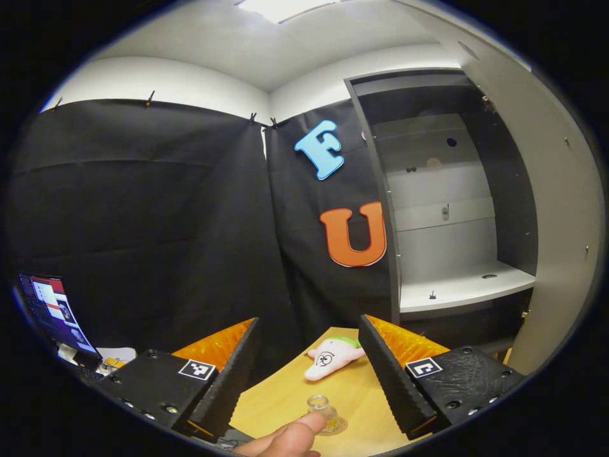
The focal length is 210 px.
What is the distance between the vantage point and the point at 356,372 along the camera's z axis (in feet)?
1.60

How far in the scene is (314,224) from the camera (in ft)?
3.09

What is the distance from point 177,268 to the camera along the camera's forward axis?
2.227 feet

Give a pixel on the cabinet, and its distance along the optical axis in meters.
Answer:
(468, 285), 0.340 meters

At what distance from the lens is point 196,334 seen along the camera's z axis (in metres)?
0.67

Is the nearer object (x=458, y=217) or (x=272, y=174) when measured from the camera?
(x=458, y=217)

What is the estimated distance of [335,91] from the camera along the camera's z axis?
49.05 inches

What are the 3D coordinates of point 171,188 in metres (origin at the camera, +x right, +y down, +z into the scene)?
(-0.542, -0.183, 0.683)

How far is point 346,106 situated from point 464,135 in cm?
65.8

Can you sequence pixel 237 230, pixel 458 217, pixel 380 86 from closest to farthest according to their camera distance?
pixel 380 86, pixel 458 217, pixel 237 230

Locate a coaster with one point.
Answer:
[342,426]

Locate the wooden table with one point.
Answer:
(290, 396)

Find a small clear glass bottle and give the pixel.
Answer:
(321, 407)

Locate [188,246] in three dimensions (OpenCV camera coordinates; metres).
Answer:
(-0.472, 0.081, 0.722)

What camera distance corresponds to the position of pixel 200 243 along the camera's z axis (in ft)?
2.50

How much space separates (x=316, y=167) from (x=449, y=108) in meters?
0.68

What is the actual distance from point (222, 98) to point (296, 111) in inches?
25.05

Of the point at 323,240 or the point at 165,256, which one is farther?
the point at 323,240

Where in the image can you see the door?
(557,209)

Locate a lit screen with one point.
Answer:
[51,311]

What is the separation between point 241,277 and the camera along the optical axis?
0.85 meters

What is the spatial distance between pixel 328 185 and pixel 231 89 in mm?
1429

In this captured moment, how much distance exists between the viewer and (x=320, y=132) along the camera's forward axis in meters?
0.95
